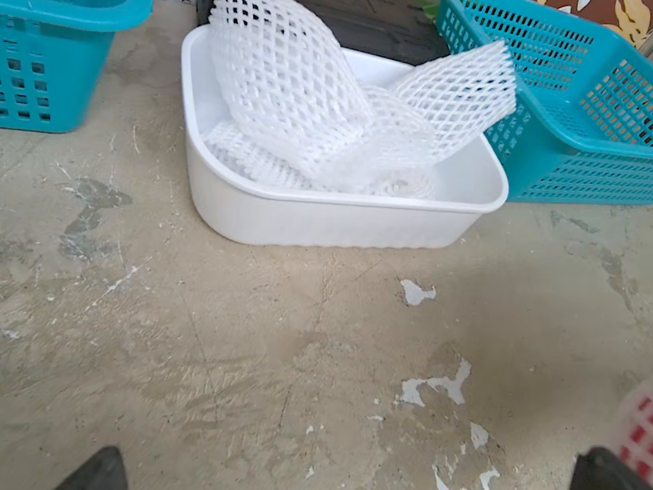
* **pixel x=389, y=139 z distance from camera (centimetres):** 29.1
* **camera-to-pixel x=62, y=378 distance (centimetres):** 22.9
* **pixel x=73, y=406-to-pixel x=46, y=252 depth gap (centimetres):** 3.7
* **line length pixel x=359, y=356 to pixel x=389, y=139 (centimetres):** 13.1
